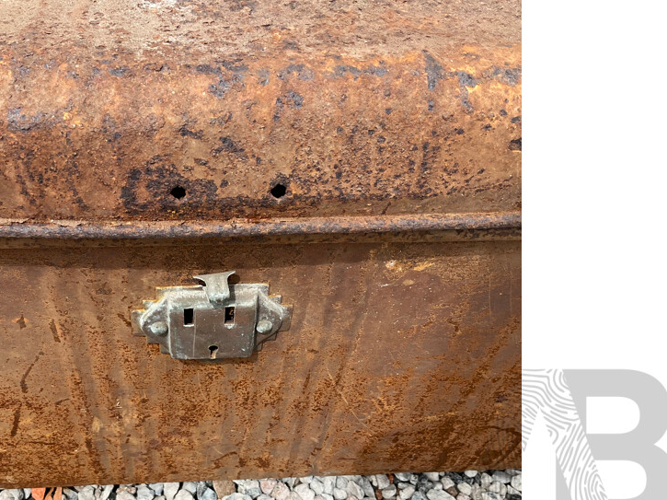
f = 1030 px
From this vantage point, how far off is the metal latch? 24.8 inches
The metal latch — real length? 3.9 inches
